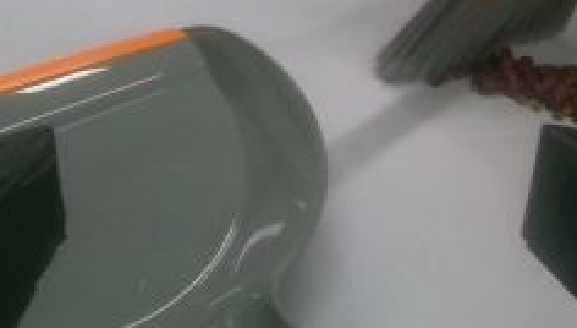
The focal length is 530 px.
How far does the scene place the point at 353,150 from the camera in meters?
0.229

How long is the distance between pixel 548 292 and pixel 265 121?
12.0cm

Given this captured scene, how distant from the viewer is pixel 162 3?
0.901 feet

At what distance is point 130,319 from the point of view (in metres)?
0.157

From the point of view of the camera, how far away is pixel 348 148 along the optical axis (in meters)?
0.229

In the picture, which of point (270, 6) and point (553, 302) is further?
point (270, 6)

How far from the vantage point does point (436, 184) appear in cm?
22.6

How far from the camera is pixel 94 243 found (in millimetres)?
170

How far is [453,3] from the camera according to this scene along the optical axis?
25.8cm

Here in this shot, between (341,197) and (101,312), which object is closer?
(101,312)

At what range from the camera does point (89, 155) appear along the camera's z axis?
192mm

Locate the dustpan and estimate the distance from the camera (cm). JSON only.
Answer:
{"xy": [125, 189], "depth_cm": 18.7}

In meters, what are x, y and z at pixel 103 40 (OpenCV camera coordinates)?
(-0.089, -0.059, 0.243)

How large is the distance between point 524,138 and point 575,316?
9.0 centimetres

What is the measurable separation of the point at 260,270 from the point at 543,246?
0.103m

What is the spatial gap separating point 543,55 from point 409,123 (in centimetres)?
12.1

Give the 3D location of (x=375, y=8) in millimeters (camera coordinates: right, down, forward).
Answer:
(52, -93, 316)

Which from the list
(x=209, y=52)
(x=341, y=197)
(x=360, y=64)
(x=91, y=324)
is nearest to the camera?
(x=91, y=324)
